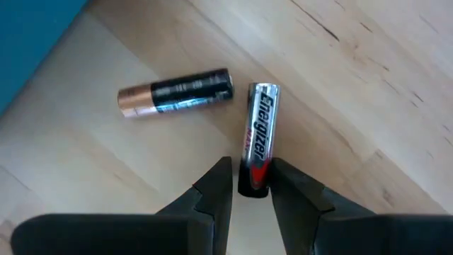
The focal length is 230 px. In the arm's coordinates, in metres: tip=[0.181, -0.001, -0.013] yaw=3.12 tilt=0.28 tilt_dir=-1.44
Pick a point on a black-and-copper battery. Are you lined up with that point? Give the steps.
Black-and-copper battery: at (177, 92)
Spot straight below the gripper: (252, 168)
Offset right in the image: about -0.033 m
Offset up in the image: about 0.035 m
Image right, in the arm's axes = (cos(yaw), sin(yaw)) = (cos(3.12), sin(3.12)) = (-1.000, 0.022)
Image up, in the arm's axes = (-sin(yaw), cos(yaw)) = (-0.022, -1.000)
Move = offset right * image right + offset up * image up = -0.033 * (-1.000, 0.022) + 0.035 * (-0.022, -1.000) = (0.032, -0.036) m
Goal = tip + move = (0.181, -0.001) + (0.032, -0.036) = (0.213, -0.037) m
Length of the move = sqrt(0.032^2 + (-0.036)^2) = 0.048 m
Lined up (within 0.02 m)? 0.048 >= 0.02, so no
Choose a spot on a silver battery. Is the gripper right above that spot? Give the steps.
Silver battery: at (258, 134)
Spot straight below the gripper: (252, 168)
Offset right in the image: about 0.002 m
Offset up in the image: about 0.017 m
Image right, in the arm's axes = (cos(yaw), sin(yaw)) = (cos(3.12), sin(3.12)) = (-1.000, 0.022)
Image up, in the arm's axes = (-sin(yaw), cos(yaw)) = (-0.022, -1.000)
Move = offset right * image right + offset up * image up = 0.002 * (-1.000, 0.022) + 0.017 * (-0.022, -1.000) = (-0.002, -0.017) m
Goal = tip + move = (0.181, -0.001) + (-0.002, -0.017) = (0.179, -0.018) m
Length of the move = sqrt((-0.002)^2 + (-0.017)^2) = 0.017 m
Lined up (within 0.02 m)? 0.017 < 0.02, so yes
